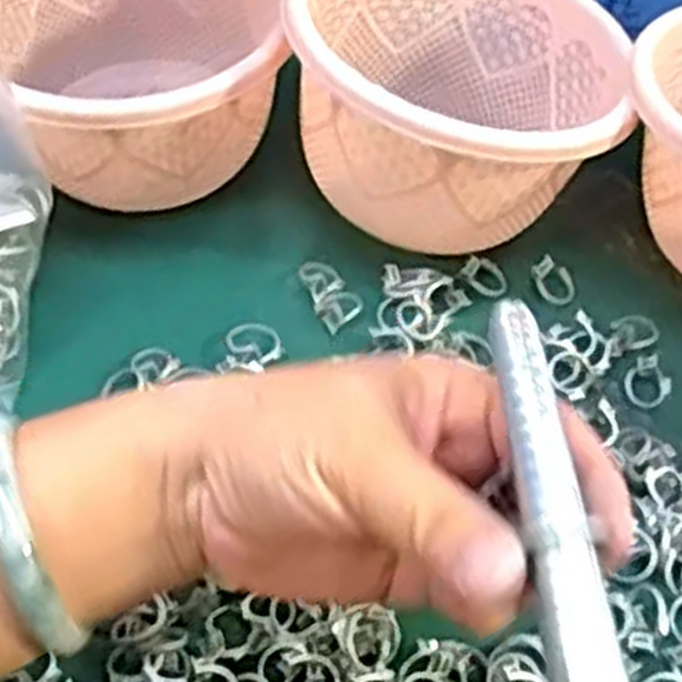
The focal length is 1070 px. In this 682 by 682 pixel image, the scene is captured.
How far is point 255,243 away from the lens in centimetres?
47.9

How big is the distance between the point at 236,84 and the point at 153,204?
0.09 metres

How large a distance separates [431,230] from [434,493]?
0.646 ft

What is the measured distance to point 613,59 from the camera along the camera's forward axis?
1.487 feet

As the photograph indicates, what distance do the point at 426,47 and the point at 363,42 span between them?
33 mm

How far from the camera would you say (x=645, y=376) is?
17.01 inches

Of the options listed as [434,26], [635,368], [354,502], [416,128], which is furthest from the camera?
[434,26]

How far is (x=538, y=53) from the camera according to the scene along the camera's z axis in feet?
1.61

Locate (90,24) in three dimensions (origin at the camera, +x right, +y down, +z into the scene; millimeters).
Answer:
(-123, -155, 524)

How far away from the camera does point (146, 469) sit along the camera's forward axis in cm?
28.9

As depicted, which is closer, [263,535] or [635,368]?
[263,535]

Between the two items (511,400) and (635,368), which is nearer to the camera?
(511,400)

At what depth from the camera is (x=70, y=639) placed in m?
0.29

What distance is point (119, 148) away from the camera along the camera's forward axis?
43.3 centimetres

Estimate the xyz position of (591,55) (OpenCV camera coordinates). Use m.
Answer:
(0.112, -0.127, 0.468)

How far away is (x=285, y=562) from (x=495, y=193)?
0.625ft

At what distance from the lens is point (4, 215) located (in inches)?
16.80

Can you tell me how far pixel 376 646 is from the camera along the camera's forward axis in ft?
1.18

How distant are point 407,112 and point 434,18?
0.13m

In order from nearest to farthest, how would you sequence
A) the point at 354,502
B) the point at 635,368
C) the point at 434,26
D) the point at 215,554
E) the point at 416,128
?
1. the point at 354,502
2. the point at 215,554
3. the point at 416,128
4. the point at 635,368
5. the point at 434,26

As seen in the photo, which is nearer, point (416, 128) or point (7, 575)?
point (7, 575)

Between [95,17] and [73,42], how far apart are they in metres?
0.02

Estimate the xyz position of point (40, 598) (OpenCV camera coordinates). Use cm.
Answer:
(-7.7, 6.6, 28.0)
